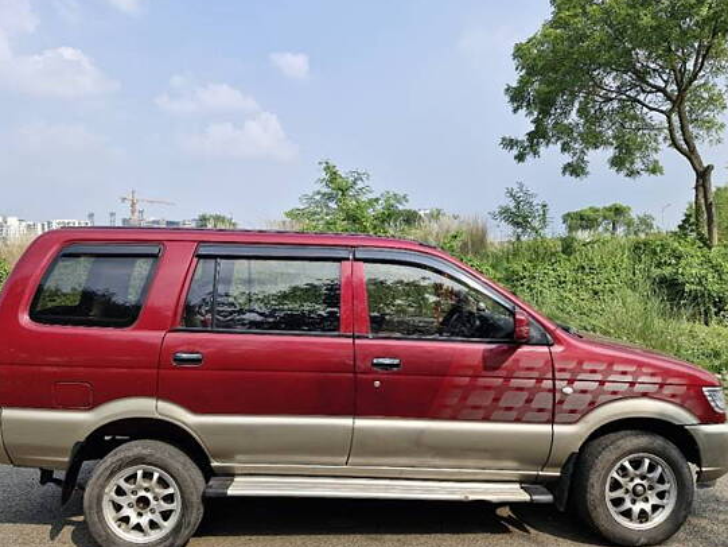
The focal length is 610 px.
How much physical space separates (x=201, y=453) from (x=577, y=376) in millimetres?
2429

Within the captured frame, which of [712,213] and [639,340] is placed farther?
[712,213]

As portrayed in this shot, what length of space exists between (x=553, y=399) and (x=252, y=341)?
1906 millimetres

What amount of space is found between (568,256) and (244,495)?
9.65 m

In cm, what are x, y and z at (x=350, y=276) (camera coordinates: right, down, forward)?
(-9, 2, 395)

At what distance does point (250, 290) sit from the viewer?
388 centimetres

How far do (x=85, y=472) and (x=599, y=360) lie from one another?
4.09 m

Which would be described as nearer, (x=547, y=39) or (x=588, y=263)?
(x=588, y=263)

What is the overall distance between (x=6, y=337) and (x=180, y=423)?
1199 millimetres

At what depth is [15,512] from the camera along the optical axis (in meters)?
4.28

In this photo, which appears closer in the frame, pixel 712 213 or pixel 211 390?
pixel 211 390

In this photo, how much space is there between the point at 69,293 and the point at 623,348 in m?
3.61

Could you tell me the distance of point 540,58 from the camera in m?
17.6

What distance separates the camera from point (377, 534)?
4.02 metres

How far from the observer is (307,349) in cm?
374

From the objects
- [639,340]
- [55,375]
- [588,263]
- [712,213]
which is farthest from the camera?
[712,213]

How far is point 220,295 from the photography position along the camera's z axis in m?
3.86

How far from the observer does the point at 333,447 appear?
3.74 metres

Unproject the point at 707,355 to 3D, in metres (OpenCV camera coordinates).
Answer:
(4.72, 1.12, 8.55)

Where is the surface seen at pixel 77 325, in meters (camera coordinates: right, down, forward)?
(-1.78, 0.32, 3.72)

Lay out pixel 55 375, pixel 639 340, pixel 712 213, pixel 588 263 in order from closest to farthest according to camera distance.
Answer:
pixel 55 375 < pixel 639 340 < pixel 588 263 < pixel 712 213

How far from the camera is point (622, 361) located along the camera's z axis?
3879mm

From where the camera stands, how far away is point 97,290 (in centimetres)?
384
